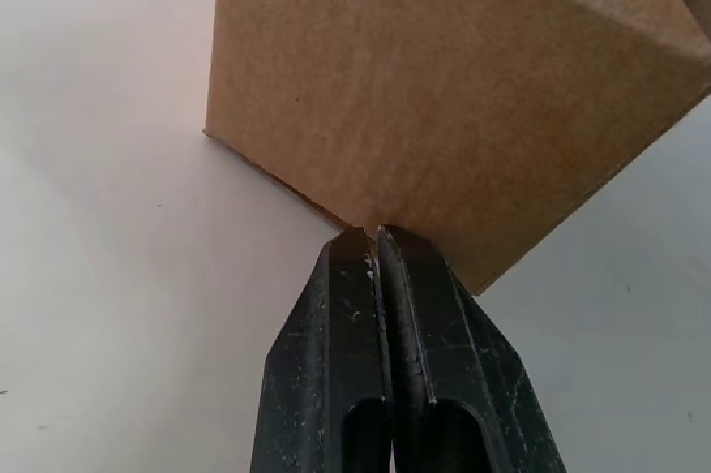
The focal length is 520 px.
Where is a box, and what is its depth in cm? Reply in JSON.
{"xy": [444, 63], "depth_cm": 7.0}
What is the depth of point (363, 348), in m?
0.062
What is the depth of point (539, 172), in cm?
7.3
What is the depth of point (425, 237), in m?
0.088
